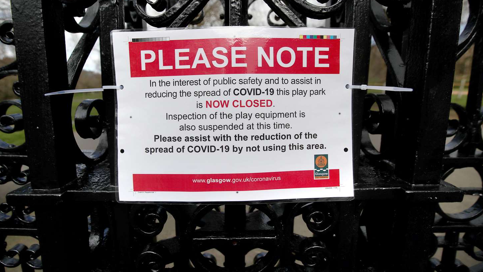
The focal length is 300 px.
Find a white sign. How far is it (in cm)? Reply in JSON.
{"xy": [235, 115], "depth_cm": 38.1}
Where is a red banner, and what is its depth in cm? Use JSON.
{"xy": [233, 57], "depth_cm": 37.3}
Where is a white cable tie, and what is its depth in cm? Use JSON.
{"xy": [85, 90], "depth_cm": 39.1}
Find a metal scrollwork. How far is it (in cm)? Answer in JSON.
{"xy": [234, 243], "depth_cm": 41.6}
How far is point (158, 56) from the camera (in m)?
0.377
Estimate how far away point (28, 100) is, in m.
0.388
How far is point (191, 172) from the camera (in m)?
0.388
